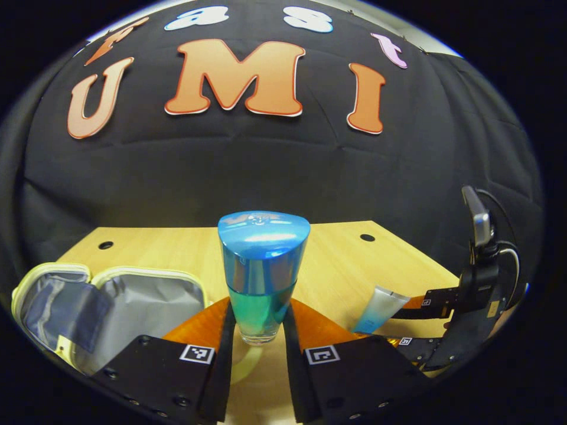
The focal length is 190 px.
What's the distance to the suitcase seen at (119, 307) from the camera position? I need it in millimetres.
203 millimetres
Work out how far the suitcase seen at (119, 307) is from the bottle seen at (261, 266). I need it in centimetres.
35.8 centimetres
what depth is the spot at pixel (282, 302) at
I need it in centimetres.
9.7 centimetres
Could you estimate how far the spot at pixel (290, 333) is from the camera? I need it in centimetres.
8.7 centimetres
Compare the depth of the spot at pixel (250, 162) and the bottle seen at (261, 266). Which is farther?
the spot at pixel (250, 162)
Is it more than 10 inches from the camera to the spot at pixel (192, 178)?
yep
